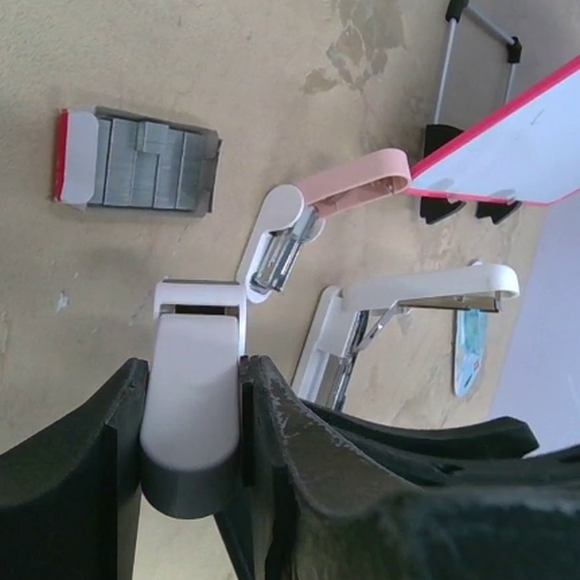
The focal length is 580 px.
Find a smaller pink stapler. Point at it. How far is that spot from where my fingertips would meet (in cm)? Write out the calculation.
Where the fingertips would meet: pixel (203, 370), depth ≈ 14.8 cm
Smaller pink stapler: pixel (373, 178), depth ≈ 28.5 cm
Ahead = object depth − fingertip depth = 28.5 − 14.8 = 13.7 cm
Right of the fingertips ≈ 7.7 cm
Down from the fingertips ≈ -7.1 cm
Straight-line distance = √(ahead² + right² + down²) = √(13.7² + 7.7² + (-7.1)²) = 17.2 cm
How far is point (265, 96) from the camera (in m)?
0.30
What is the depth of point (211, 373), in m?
0.14
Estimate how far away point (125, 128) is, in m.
0.23
